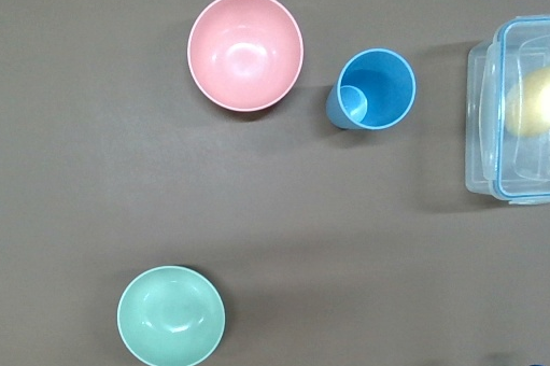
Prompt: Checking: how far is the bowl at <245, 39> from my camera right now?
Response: About 0.520 metres from the camera.

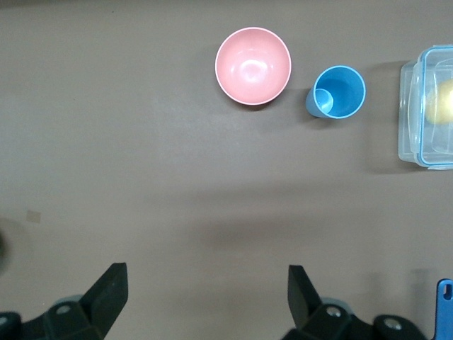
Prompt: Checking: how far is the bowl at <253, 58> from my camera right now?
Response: About 0.522 metres from the camera.

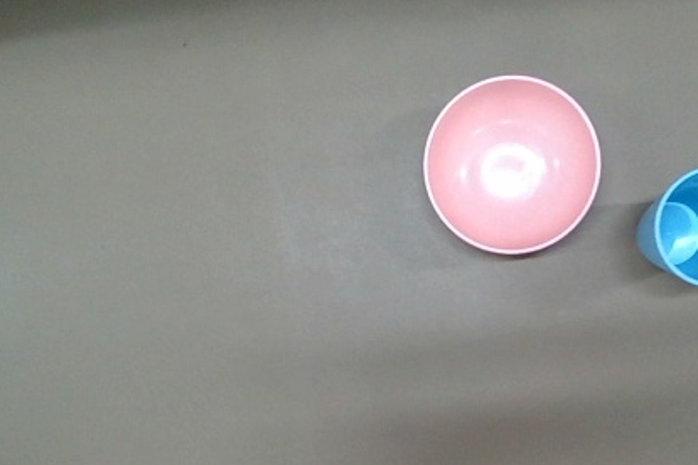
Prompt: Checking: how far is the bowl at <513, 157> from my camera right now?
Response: About 0.542 metres from the camera.

